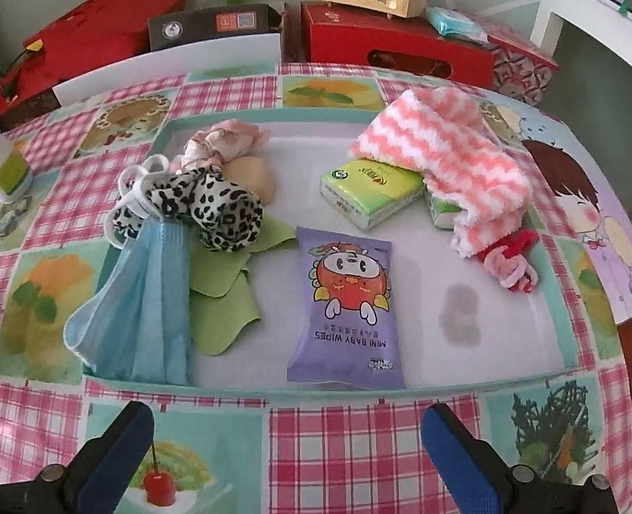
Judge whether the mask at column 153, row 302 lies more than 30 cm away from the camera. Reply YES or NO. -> NO
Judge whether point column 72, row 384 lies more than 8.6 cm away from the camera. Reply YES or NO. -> YES
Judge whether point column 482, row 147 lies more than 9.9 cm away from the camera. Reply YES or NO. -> YES
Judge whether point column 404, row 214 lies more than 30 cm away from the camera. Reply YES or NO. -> NO
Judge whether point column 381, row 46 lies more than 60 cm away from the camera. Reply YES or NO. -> NO
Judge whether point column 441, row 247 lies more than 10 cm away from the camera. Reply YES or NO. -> YES
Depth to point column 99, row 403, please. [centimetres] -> Depth: 14.7 cm.
